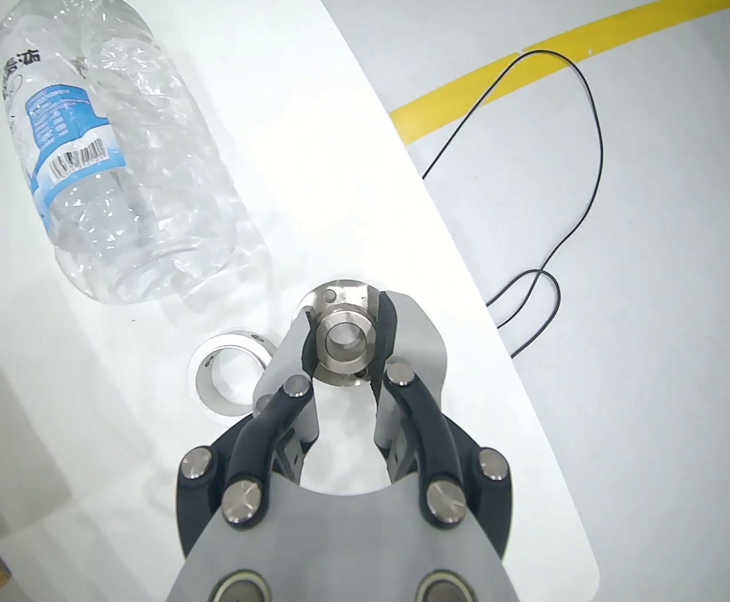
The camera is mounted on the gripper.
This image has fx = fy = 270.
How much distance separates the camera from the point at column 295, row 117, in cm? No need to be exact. 14
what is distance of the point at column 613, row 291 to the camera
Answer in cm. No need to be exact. 69
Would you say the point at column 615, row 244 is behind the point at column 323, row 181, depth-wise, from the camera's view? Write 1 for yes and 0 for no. 1
